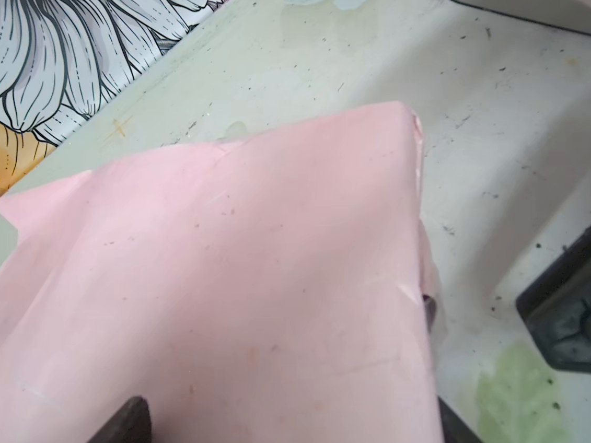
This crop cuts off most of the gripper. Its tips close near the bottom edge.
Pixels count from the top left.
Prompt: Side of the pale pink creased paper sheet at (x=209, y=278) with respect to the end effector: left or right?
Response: left

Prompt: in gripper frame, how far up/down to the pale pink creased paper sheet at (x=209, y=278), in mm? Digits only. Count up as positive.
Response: 20

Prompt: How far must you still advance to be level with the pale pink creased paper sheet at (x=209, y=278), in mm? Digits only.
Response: 33

